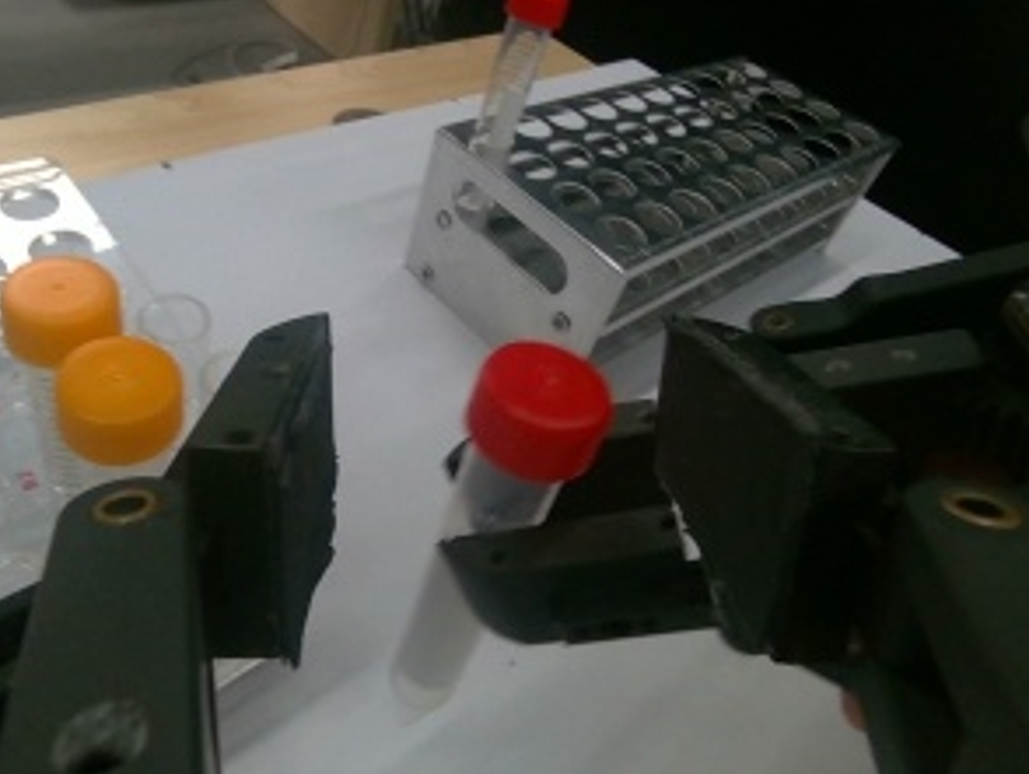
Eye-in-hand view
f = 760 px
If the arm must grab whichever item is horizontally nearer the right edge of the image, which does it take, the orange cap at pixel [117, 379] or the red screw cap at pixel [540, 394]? the red screw cap
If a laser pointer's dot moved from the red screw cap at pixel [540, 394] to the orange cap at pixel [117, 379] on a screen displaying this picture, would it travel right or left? left
